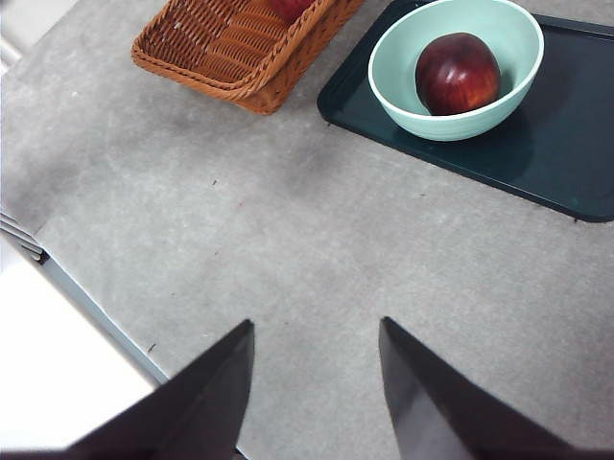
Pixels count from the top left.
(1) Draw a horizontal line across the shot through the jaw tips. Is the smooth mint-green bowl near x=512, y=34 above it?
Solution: Yes.
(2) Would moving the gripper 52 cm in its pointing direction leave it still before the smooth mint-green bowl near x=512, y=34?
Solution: No.
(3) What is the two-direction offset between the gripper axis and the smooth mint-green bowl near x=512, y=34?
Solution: 14.5 cm to the right, 9.0 cm up.
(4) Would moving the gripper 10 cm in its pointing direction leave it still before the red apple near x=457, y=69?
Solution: Yes.
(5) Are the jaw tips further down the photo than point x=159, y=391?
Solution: No.
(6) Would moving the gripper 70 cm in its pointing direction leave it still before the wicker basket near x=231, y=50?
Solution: No.
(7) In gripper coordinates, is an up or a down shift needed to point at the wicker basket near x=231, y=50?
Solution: Up.
